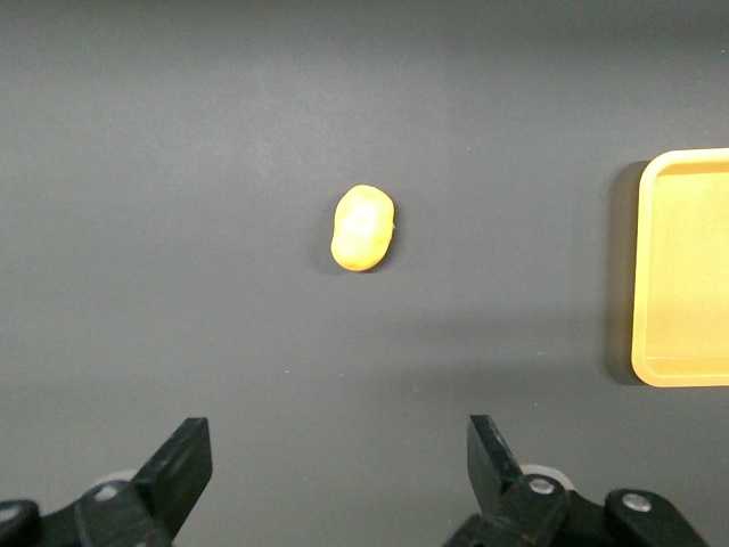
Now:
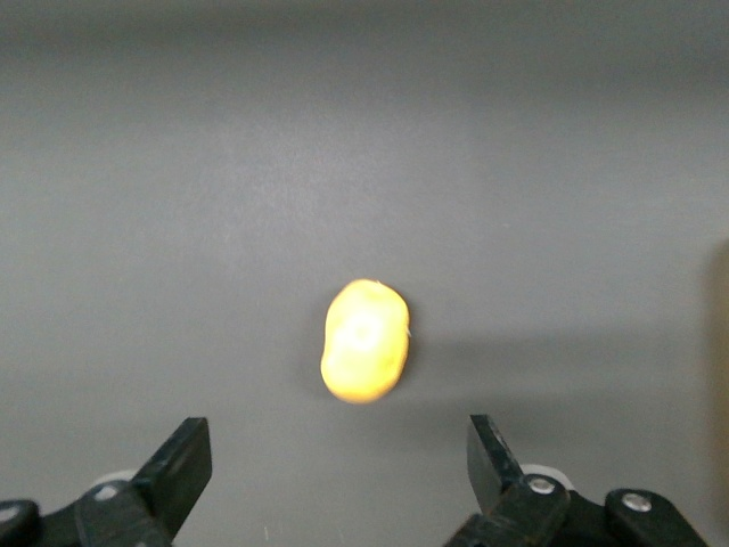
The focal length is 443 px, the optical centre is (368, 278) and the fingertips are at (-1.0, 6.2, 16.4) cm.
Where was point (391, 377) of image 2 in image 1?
[380, 252]
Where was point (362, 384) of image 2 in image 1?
[360, 257]
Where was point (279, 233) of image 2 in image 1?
[300, 150]
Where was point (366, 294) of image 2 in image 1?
[364, 194]
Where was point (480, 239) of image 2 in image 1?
[448, 159]
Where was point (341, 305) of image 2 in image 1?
[346, 202]
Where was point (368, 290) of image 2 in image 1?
[366, 191]
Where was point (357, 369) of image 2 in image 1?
[357, 247]
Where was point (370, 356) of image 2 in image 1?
[366, 237]
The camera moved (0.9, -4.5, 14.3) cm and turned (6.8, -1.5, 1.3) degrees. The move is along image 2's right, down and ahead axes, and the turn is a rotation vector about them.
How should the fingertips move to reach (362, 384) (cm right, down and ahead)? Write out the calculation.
In image 1: (360, 257)
Lens distortion: small
Without the rotation = (360, 257) rotated by (-6.8, 1.5, -1.3) degrees = (372, 310)
Shift in y = 310 - 384 = -74 px
Pixels from centre = 310 - 278 = 32 px
Depth = (focal length * move down - pixels from centre * move ahead) / shift = (443 * (-4.5) - 32 * 14.3) / (-74) = (-1993.5 - 457.6) / (-74) = -2451.1 / (-74) = 33.1 cm
Right of the camera = (x - centre x) * depth / focal length = (362 - 368) * 33.1 / 443 = -0.4 cm
Down from the camera = (y - centre y) * depth / focal length = (384 - 278) * 33.1 / 443 = 7.9 cm
Offset = (right, down, depth) - fingertips = (-0.4, 7.9, 33.1) - (-1.0, 6.2, 16.4) = (0.6, 1.7, 16.7) cm
Between the fingers? no
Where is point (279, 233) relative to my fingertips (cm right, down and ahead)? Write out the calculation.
In image 1: (300, 150)
Lens distortion: small
Without the rotation = (300, 150) rotated by (-6.8, 1.5, -1.3) degrees = (311, 207)
Shift in x = 311 - 279 = 32 px
Pixels from centre = 311 - 368 = -57 px
Depth = (focal length * move right - pixels from centre * move ahead) / shift = (443 * 0.9 - (-57) * 14.3) / 32 = (398.7 - (-815.1)) / 32 = 1213.8 / 32 = 37.9 cm
Right of the camera = (x - centre x) * depth / focal length = (279 - 368) * 37.9 / 443 = -7.6 cm
Down from the camera = (y - centre y) * depth / focal length = (233 - 278) * 37.9 / 443 = -3.8 cm
Offset = (right, down, depth) - fingertips = (-7.6, -3.8, 37.9) - (-1.0, 6.2, 16.4) = (-6.6, -10.0, 21.5) cm
Between the fingers? no
